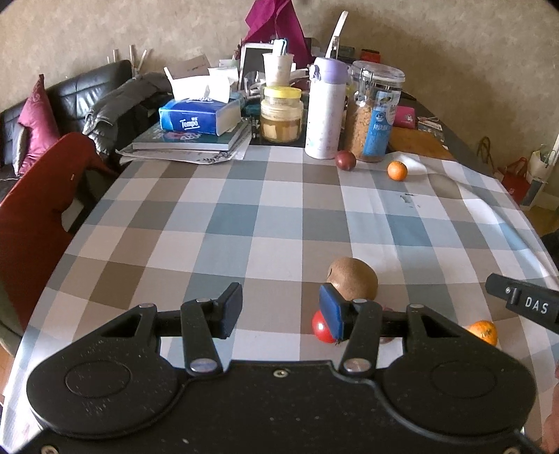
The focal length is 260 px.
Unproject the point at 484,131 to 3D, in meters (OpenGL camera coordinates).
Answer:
(1.469, 0.693, -1.363)

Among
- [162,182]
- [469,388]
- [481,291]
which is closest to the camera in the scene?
[469,388]

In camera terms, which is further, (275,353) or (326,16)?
(326,16)

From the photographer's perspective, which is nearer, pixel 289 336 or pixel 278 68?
pixel 289 336

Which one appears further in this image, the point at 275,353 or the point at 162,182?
the point at 162,182

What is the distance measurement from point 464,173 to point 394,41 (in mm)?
1161

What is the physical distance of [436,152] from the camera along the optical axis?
20.08 inches

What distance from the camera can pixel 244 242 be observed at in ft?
1.060

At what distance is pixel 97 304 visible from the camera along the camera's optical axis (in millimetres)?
242

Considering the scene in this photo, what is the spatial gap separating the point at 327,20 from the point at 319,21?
0.045 metres

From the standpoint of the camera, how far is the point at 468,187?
1.461 feet

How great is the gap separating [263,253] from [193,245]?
0.293 ft

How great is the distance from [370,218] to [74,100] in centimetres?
192.7

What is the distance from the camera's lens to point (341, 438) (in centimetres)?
3.7

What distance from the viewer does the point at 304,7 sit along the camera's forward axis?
1037 millimetres

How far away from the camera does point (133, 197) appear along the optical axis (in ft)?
1.256

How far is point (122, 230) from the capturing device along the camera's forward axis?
0.329 m

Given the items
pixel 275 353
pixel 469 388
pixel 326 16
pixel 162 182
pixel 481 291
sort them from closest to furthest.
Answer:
1. pixel 469 388
2. pixel 275 353
3. pixel 481 291
4. pixel 162 182
5. pixel 326 16

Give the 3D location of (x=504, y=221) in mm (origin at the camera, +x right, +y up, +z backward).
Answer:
(427, 11, -363)

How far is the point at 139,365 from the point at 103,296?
0.875ft

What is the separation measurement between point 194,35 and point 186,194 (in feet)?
4.533

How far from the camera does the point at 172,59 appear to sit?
4.158 ft

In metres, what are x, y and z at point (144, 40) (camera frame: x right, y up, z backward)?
(-0.862, 1.181, -1.154)
